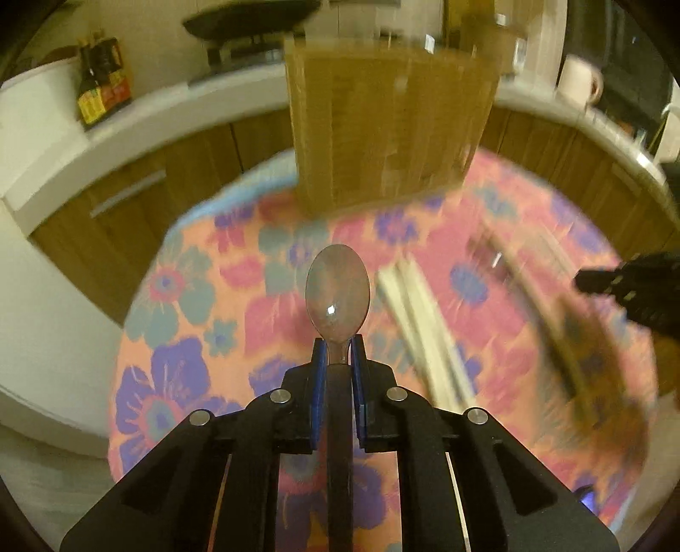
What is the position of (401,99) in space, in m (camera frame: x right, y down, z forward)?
(0.044, -0.129, 0.148)

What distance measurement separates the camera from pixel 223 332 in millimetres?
162

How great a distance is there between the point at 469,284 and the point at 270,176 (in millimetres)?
230

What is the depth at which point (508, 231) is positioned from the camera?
0.225 meters

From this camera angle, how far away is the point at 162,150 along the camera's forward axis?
0.823 ft

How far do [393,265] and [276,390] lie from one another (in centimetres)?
14.0

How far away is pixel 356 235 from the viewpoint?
213 millimetres

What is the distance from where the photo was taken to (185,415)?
0.128m

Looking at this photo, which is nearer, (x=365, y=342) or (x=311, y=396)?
(x=311, y=396)

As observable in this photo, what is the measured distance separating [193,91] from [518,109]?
2.203ft

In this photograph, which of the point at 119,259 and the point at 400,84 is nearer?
the point at 400,84

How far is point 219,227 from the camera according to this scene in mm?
219

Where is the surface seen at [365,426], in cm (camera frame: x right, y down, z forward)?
(0.8, 4.2, 6.8)

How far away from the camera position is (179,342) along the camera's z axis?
0.156m

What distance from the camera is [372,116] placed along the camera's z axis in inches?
6.11

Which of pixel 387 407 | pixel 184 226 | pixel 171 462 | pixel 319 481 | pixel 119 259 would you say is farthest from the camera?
pixel 119 259

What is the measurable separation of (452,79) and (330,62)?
99 millimetres
